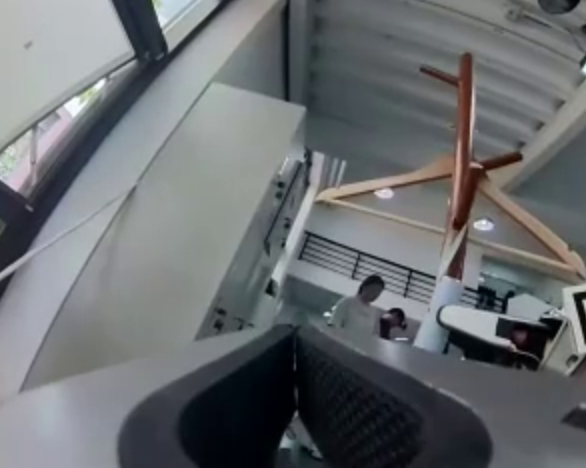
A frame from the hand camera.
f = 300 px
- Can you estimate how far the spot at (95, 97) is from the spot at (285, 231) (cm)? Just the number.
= 103.7
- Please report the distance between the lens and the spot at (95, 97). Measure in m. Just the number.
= 1.044
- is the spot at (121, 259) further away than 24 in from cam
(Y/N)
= Y
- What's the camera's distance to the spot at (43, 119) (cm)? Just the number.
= 98.9
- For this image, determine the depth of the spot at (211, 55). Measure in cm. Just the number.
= 118.6
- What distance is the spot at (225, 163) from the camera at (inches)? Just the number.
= 39.2
